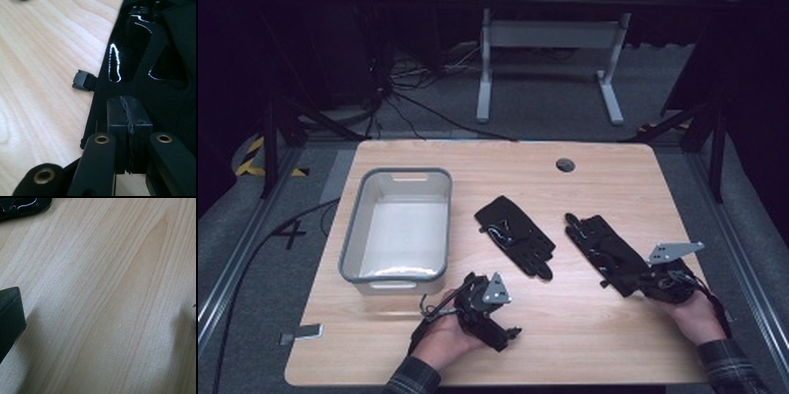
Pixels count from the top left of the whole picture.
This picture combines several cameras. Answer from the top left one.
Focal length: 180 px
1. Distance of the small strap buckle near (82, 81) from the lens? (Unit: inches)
4.9 in
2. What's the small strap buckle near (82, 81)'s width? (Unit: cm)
1.3 cm
